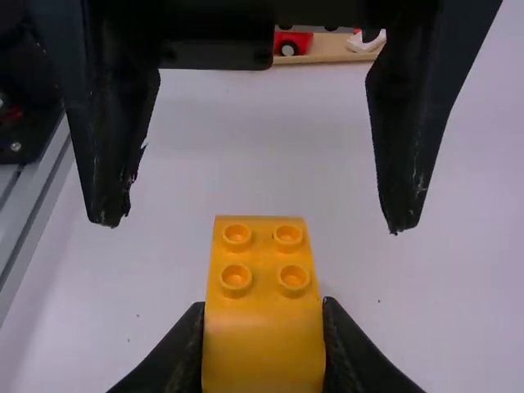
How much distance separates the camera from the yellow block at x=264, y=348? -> 3.2 in
